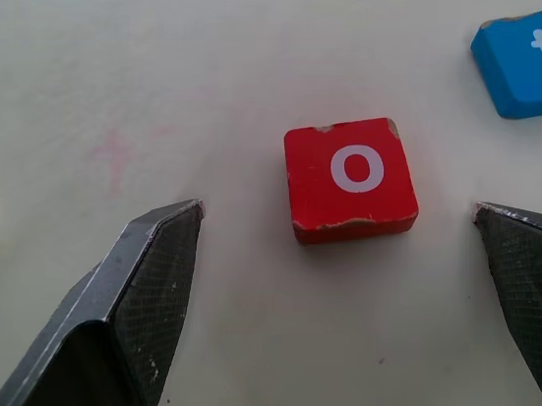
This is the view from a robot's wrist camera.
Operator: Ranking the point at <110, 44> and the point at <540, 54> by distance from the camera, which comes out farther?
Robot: point at <110, 44>
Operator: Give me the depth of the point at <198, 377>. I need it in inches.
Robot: 3.5
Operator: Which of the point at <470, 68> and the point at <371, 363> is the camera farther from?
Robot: point at <470, 68>
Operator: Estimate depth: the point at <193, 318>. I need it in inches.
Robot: 3.7
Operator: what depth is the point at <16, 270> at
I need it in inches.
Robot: 4.2
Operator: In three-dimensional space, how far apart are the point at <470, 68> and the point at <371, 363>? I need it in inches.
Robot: 3.6
